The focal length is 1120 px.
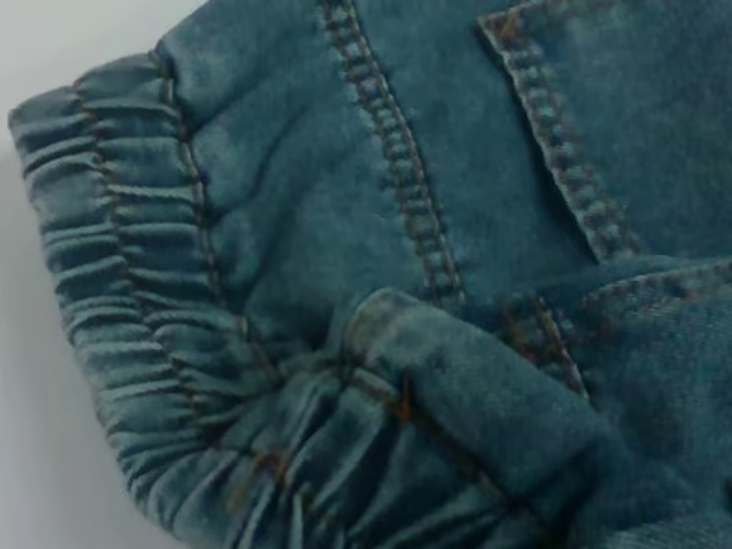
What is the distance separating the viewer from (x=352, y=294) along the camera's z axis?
0.873 ft

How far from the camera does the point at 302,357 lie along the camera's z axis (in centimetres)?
26.1

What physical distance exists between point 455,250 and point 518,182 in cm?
2.7

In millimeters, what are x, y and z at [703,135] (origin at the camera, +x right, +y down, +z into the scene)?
(85, -35, 297)

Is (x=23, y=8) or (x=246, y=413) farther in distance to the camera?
(x=23, y=8)

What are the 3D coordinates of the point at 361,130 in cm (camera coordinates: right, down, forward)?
(-0.1, -3.7, 28.9)

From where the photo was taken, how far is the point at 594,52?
1.003 ft

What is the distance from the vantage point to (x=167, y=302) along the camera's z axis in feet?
0.884

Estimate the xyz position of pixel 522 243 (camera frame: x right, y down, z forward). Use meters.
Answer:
(0.038, -0.008, 0.282)

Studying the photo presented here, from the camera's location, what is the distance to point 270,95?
0.289m

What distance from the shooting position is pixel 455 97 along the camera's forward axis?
0.971 ft

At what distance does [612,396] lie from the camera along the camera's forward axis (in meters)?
0.257

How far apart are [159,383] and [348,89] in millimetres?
91

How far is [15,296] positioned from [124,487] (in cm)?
6.0

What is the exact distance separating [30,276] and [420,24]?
0.121 m

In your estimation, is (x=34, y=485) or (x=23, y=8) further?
(x=23, y=8)

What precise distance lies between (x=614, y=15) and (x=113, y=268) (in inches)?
5.88

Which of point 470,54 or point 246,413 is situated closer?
point 246,413

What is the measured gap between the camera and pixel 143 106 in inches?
11.15

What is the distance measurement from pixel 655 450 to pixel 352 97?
0.115m

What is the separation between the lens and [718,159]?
11.57 inches
